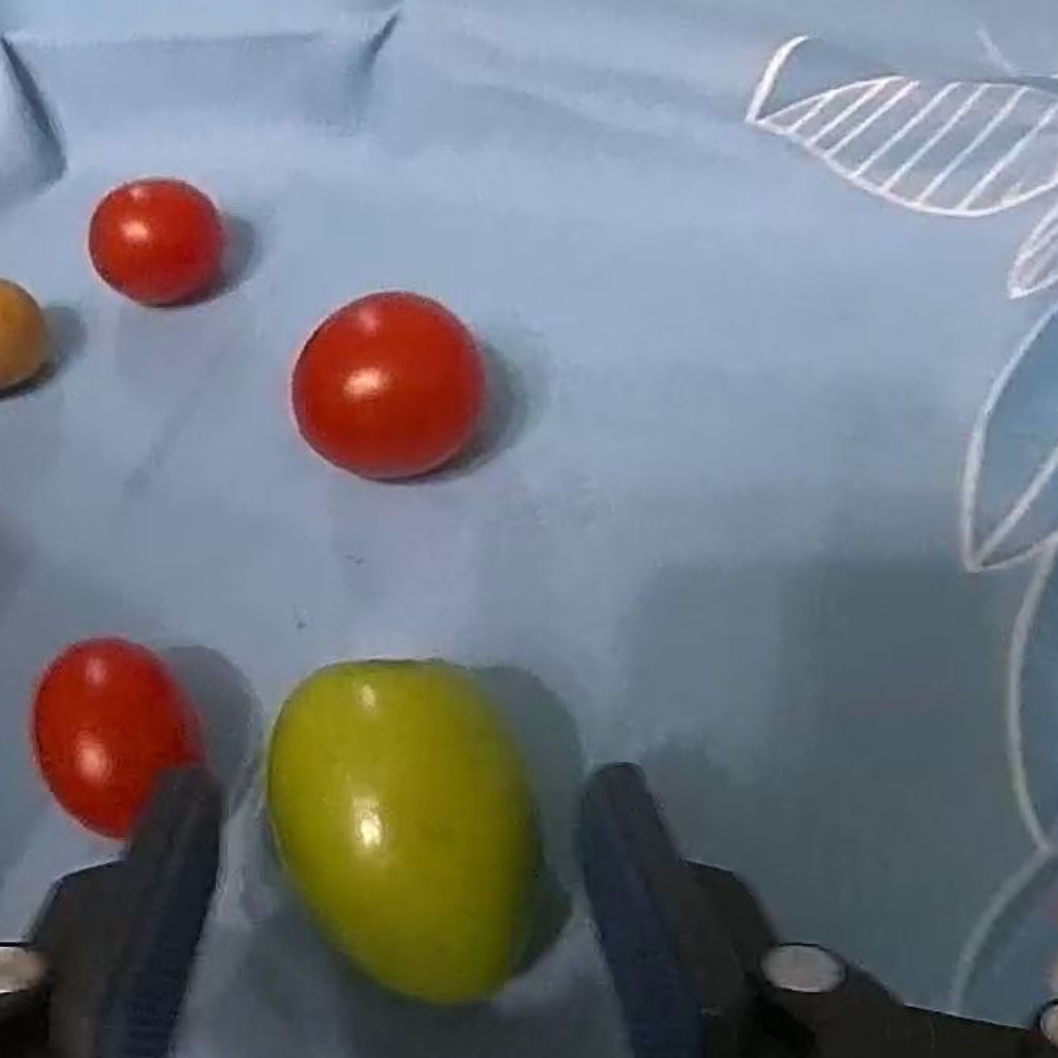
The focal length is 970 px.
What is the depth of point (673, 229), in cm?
18.1
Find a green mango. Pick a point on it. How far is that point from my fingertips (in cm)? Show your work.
Where the fingertips would meet: at (407, 804), depth ≈ 12.9 cm
Green mango: at (399, 795), depth ≈ 10.3 cm
Forward = object depth − fingertip depth = 10.3 − 12.9 = -2.6 cm
Right of the fingertips ≈ -0.1 cm
Down from the fingertips ≈ -0.8 cm
Total distance = √(forward² + right² + down²) = √((-2.6)² + (-0.1)² + (-0.8)²) = 2.7 cm
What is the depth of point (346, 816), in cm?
10.4
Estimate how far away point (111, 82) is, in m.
0.217
